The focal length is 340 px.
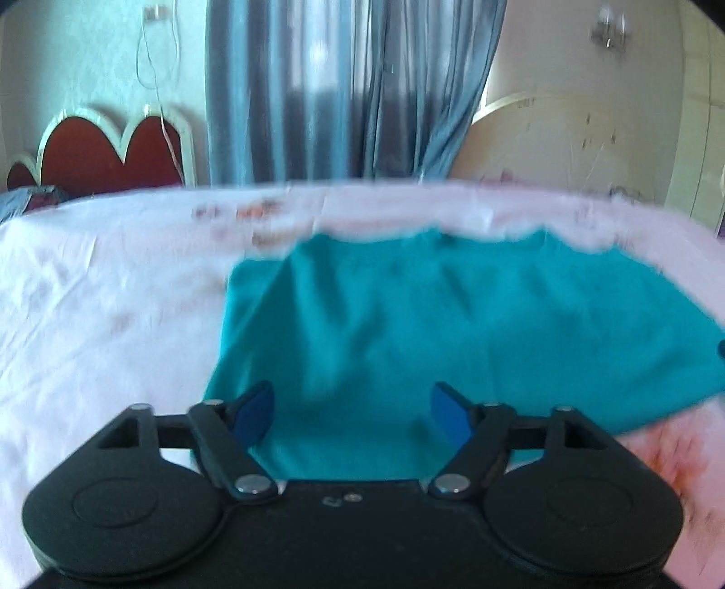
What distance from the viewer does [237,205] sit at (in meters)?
0.415

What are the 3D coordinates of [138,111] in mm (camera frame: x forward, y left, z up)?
(1202, 1072, 966)

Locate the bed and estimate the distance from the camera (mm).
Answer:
(100,308), 242 mm

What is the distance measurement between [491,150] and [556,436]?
1789 mm

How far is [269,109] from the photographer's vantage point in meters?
1.286

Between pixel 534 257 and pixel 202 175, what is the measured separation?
1555mm

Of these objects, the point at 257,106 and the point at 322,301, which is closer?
the point at 322,301

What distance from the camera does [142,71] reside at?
43.20 inches

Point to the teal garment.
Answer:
[453,326]

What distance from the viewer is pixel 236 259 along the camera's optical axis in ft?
1.024

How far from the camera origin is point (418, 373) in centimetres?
19.5

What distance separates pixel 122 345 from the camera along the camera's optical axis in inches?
8.28

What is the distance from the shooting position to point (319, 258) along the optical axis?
29.8 cm

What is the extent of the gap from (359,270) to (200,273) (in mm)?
150

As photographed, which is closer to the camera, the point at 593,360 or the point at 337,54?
the point at 593,360

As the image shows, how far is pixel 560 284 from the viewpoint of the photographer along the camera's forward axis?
0.291 metres

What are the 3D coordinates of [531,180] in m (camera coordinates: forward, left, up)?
(1.611, -0.996, 0.711)

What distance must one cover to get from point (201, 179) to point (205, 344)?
1526mm

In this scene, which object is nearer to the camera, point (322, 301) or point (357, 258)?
point (322, 301)
